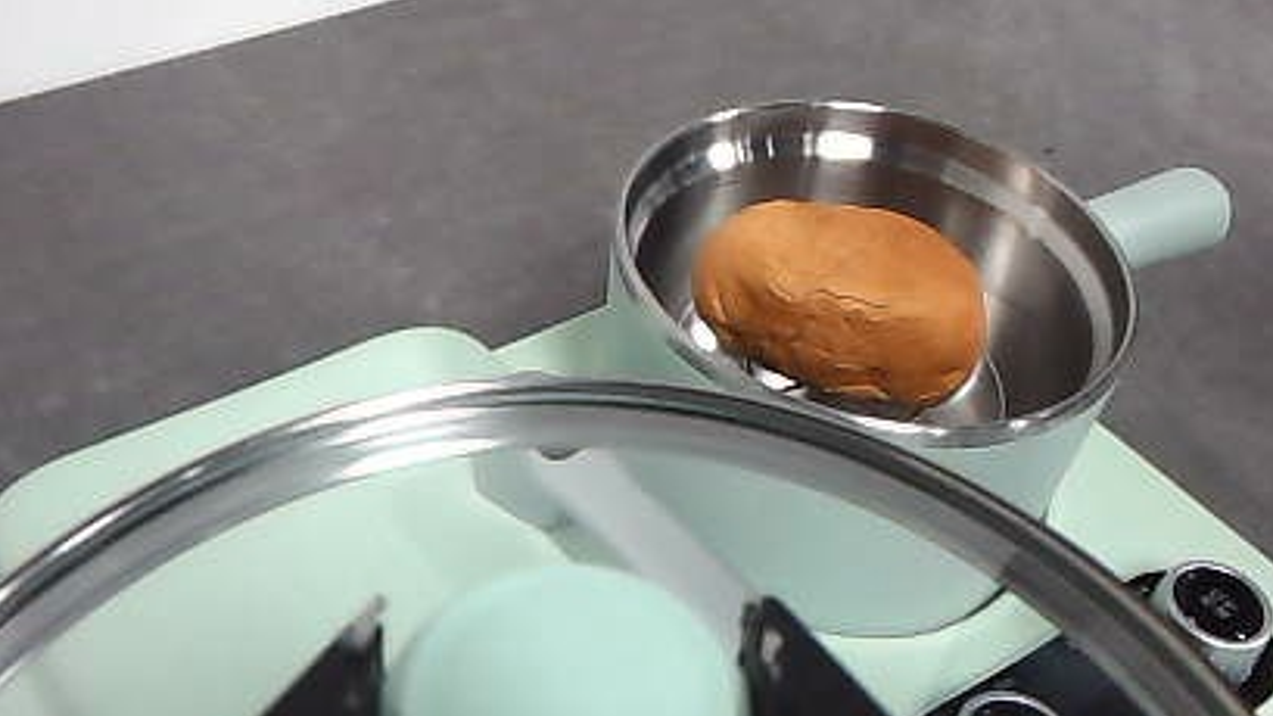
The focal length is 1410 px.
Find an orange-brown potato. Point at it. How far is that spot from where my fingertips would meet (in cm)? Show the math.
Where the fingertips would meet: pixel (576, 658), depth: about 12.3 cm
Orange-brown potato: pixel (838, 297), depth: about 42.1 cm
Ahead = object depth - fingertip depth = 42.1 - 12.3 = 29.8 cm
Right of the fingertips: about 8.1 cm
Down from the fingertips: about -3.6 cm
Total distance = sqrt(ahead^2 + right^2 + down^2) = sqrt(29.8^2 + 8.1^2 + (-3.6)^2) = 31.1 cm
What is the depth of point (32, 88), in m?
0.70
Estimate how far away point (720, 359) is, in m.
0.39
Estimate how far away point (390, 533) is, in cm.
40.0
